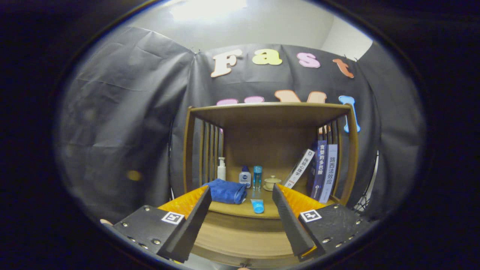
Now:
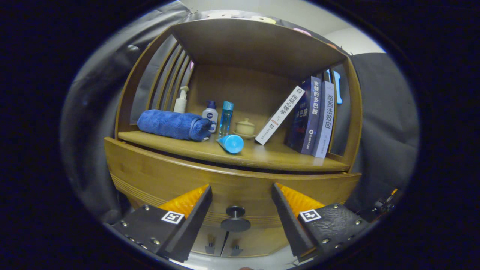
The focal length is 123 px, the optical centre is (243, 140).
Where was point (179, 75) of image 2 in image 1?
[215, 147]
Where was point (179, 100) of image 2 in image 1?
[220, 168]
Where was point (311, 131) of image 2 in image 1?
[317, 186]
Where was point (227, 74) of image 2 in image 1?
[253, 136]
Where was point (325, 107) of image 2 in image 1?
[327, 168]
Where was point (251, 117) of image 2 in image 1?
[276, 172]
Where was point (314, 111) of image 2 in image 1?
[319, 172]
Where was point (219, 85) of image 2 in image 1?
[249, 147]
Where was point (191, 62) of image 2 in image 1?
[220, 130]
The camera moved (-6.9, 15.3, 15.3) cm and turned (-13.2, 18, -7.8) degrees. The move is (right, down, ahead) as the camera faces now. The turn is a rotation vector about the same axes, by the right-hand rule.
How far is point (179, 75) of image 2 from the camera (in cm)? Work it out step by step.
Same point in image 1: (215, 147)
Lens distortion: too large to triangulate
Depth by eye: about 35.7 cm
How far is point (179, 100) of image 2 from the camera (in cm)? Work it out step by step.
Same point in image 1: (220, 168)
Lens distortion: too large to triangulate
Depth by eye: about 38.3 cm
